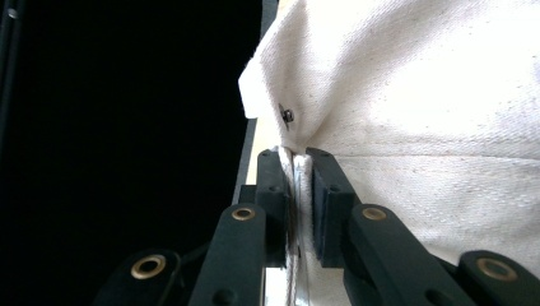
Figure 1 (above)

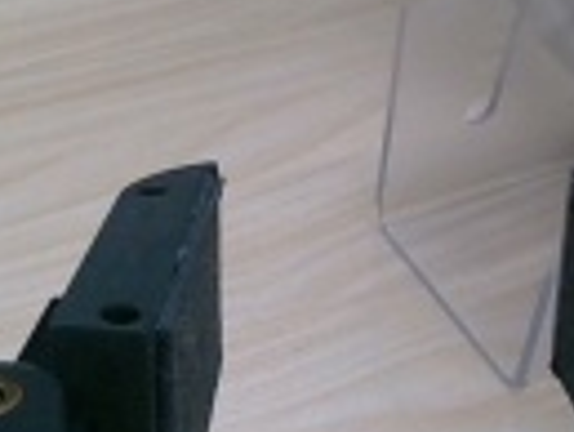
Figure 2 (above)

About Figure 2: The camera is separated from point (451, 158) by 0.260 m.
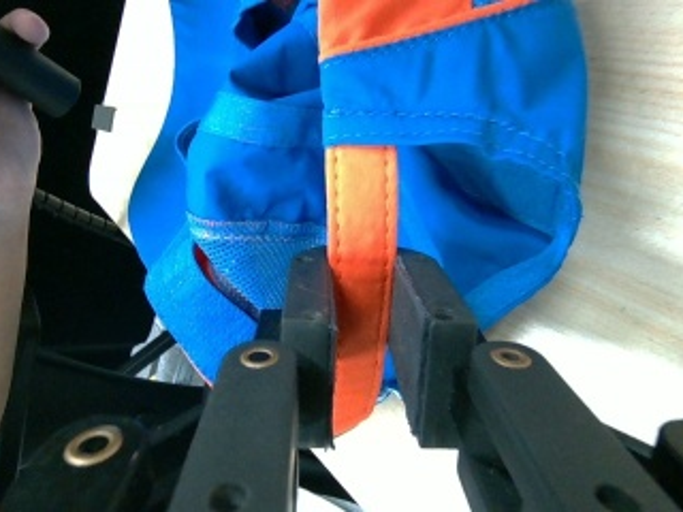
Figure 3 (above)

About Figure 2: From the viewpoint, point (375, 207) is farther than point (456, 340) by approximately 0.037 m.
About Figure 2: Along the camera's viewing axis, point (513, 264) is 0.256 m out.
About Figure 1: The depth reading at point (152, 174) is 1.079 m.
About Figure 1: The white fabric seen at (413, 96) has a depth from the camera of 0.163 m.
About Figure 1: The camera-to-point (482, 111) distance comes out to 0.150 m.
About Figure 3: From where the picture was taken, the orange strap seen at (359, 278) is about 0.100 m away.
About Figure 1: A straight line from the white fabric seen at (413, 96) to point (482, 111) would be 0.035 m long.
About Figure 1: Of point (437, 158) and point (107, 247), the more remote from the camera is point (107, 247).
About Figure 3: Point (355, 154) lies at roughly 0.091 m from the camera.
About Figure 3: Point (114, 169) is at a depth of 0.351 m.
